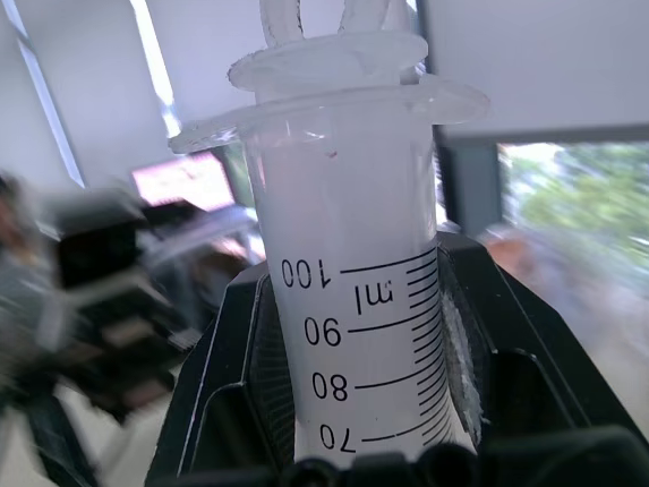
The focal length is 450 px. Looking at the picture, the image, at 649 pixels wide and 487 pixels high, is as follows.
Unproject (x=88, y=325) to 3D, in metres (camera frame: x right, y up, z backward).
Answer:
(-0.119, -0.042, -0.223)

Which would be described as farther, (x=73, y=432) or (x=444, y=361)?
(x=73, y=432)

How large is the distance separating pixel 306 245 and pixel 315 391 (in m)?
0.028

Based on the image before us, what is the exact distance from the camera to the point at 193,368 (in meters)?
0.066

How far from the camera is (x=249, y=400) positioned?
0.062 m

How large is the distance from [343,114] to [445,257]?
0.032m

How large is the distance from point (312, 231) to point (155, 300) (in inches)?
7.39

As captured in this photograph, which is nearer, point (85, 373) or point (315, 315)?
point (315, 315)

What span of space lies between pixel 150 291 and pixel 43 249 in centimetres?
5.4

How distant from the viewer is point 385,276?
7.4 centimetres

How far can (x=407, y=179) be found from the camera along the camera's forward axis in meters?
0.075

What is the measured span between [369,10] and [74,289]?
20.1 cm

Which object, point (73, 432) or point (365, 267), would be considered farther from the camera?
point (73, 432)

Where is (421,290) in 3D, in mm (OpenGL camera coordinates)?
(17, -8, -78)

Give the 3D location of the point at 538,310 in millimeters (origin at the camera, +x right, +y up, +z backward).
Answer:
(32, -10, -67)

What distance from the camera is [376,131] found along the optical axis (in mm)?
71

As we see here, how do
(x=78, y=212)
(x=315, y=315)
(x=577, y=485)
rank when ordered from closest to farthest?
(x=577, y=485)
(x=315, y=315)
(x=78, y=212)

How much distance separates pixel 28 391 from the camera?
0.730 feet

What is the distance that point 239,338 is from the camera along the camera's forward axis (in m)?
0.070

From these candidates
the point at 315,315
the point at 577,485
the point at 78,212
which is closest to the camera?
the point at 577,485

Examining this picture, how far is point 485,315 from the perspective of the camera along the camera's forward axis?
0.218 feet

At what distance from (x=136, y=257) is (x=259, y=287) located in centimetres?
17.2

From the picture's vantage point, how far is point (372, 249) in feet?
0.239
